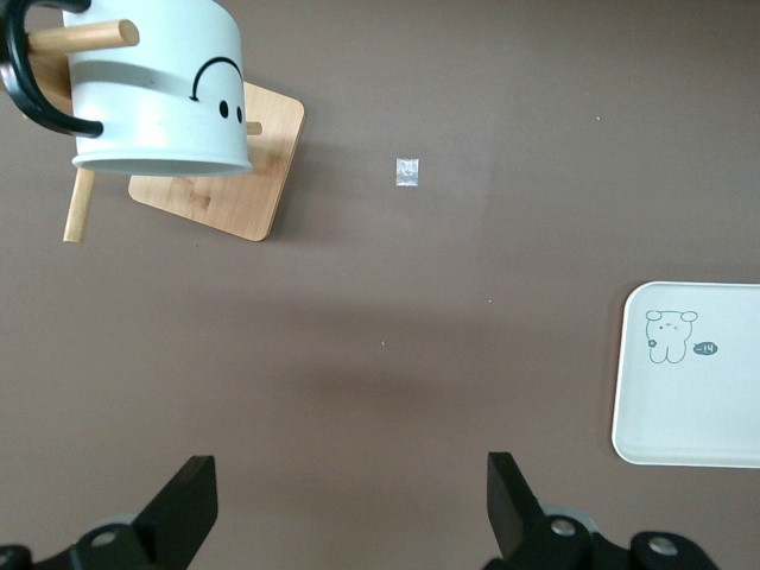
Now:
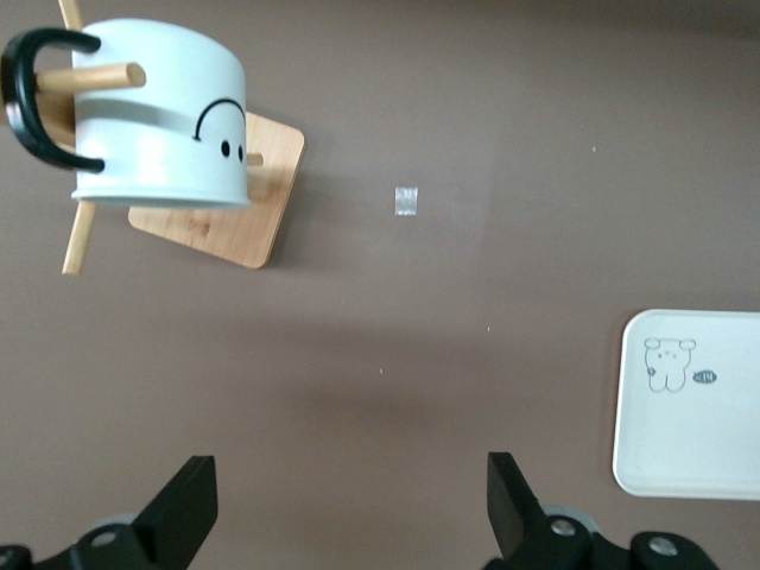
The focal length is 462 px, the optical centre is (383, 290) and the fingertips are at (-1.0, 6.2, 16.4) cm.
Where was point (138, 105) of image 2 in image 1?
[133, 66]
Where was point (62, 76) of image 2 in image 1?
[54, 35]
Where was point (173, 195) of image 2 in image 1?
[173, 157]
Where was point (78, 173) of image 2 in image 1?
[77, 138]
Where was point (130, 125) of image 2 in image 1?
[126, 87]
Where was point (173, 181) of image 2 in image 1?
[172, 142]
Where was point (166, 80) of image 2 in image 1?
[161, 40]
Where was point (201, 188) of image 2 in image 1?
[200, 149]
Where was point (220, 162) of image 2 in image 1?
[219, 122]
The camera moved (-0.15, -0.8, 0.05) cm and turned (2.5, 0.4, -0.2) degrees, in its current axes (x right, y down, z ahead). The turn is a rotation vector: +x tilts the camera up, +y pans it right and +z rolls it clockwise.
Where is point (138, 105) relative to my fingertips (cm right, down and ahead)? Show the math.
Match in image 1: (133, 66)
Lens distortion: small
Corrected for the turn = (133, 66) rotated by (-2.5, -0.4, 0.2) degrees = (135, 89)
Parallax in y = 89 - 105 = -16 px
Pixels from centre = 89 - 290 = -201 px
Depth = (focal length × move down - pixels from centre × move ahead) / parallax = (462 × (-0.8) - (-201) × 0.05) / (-16) = (-369.6 - (-10.05)) / (-16) = -359.55 / (-16) = 22.5 cm
Right of the camera ≈ -12.1 cm
Down from the camera ≈ -9.1 cm
From the fingertips = (right, down, depth) - fingertips = (-12.1, -9.1, 22.5) - (-1.0, 6.2, 16.4) = (-11.1, -15.3, 6.1) cm
Between the fingers? no
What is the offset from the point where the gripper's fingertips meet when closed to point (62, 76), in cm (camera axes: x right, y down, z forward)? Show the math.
Match in image 1: (54, 35)
Lens distortion: small
Corrected for the turn = (54, 35) rotated by (-2.5, -0.4, 0.2) degrees = (58, 58)
Parallax in y = 58 - 76 = -18 px
Pixels from centre = 58 - 290 = -232 px
Depth = (focal length × move down - pixels from centre × move ahead) / parallax = (462 × (-0.8) - (-232) × 0.05) / (-18) = (-369.6 - (-11.6)) / (-18) = -358 / (-18) = 19.9 cm
Right of the camera ≈ -14.0 cm
Down from the camera ≈ -9.3 cm
From the fingertips = (right, down, depth) - fingertips = (-14.0, -9.3, 19.9) - (-1.0, 6.2, 16.4) = (-13.0, -15.5, 3.5) cm
Between the fingers? no
